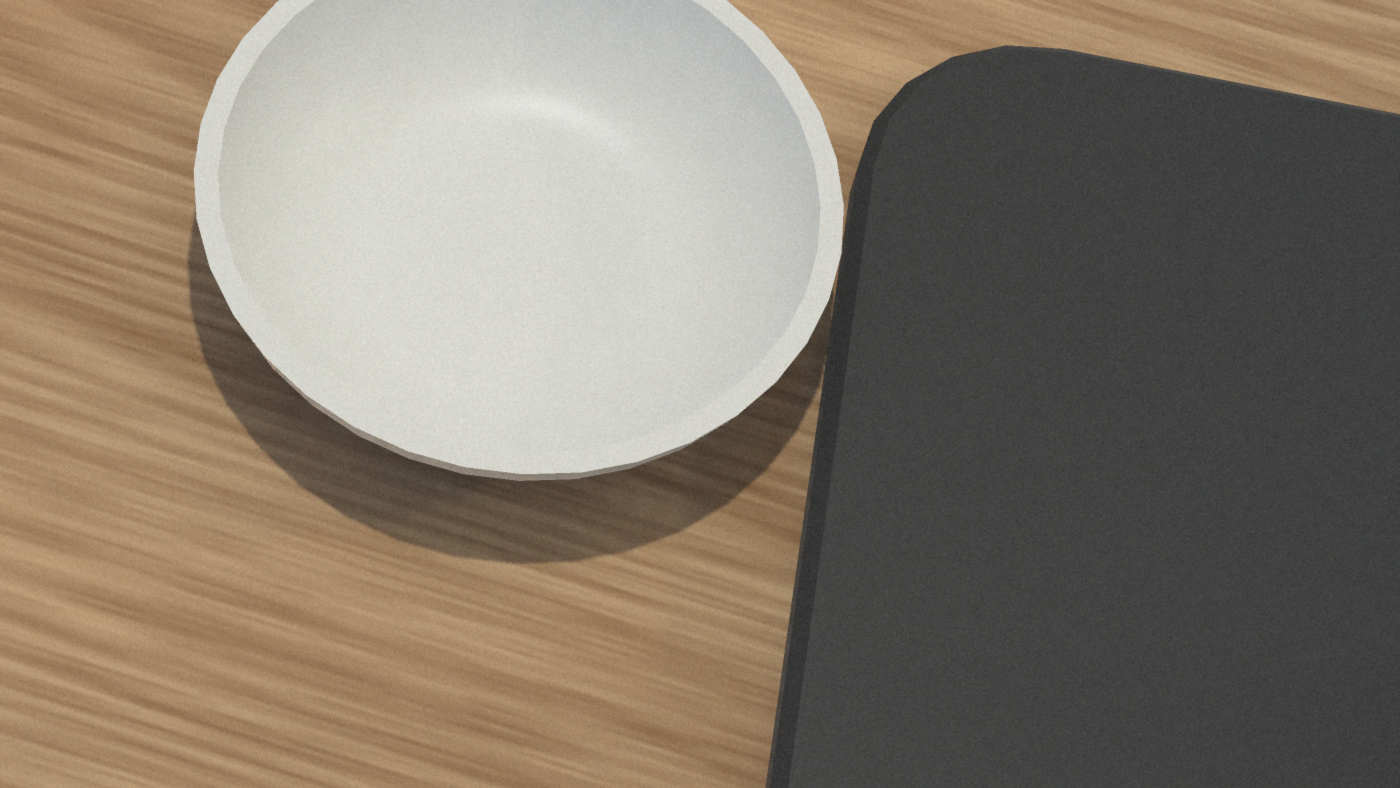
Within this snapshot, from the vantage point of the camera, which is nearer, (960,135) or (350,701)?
(350,701)

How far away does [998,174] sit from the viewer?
0.553m

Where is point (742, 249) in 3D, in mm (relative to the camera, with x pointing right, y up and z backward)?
(5, 19, -544)

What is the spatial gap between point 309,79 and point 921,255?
8.2 centimetres

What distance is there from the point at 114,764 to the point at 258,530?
1.44 inches

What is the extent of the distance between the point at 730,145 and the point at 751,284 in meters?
0.021

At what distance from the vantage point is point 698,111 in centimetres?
55.1

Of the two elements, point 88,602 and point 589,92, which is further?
point 589,92

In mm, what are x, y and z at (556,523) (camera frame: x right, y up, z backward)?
(-18, -16, -529)

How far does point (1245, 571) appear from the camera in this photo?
1.732 ft

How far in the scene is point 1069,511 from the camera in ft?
1.735

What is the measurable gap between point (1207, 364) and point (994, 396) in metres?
0.029

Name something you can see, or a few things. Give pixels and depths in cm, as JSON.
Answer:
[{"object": "bowl", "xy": [519, 222], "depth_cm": 54.6}]

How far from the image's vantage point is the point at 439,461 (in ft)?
1.668

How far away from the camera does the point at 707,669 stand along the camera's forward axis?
0.522 meters

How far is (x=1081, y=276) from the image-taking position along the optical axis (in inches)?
21.53

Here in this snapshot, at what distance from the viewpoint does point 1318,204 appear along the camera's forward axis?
1.830ft
